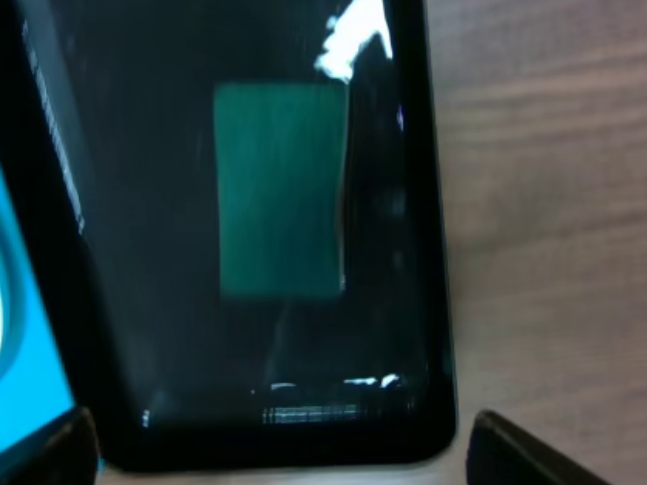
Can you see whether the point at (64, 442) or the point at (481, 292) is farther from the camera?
The point at (481, 292)

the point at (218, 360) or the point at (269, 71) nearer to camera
The point at (269, 71)

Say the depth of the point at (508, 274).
25.4 centimeters

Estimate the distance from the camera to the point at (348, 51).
22.7 centimeters

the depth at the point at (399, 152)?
23.8 centimeters

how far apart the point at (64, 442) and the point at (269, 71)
19.0 centimeters

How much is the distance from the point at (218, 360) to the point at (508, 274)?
15.9 centimeters

